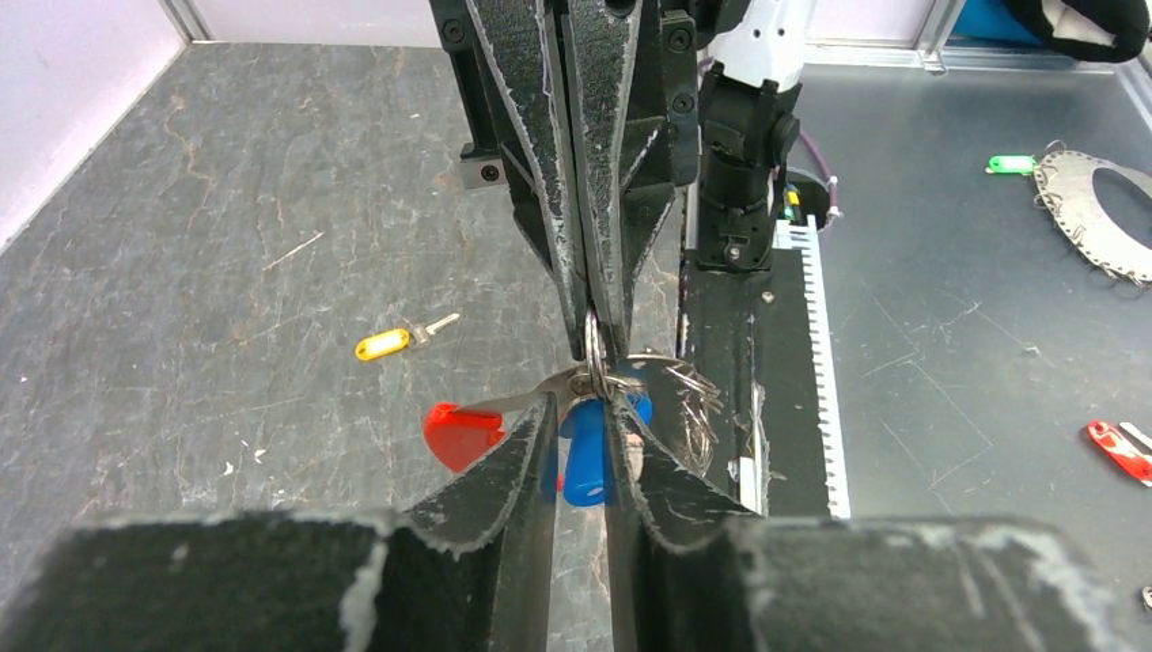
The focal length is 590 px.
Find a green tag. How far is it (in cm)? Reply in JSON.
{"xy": [1014, 163], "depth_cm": 61.5}
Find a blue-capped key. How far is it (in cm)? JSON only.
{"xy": [582, 427], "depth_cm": 14.5}
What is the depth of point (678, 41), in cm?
16.5
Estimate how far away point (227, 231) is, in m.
0.61
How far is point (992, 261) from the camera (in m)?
0.55
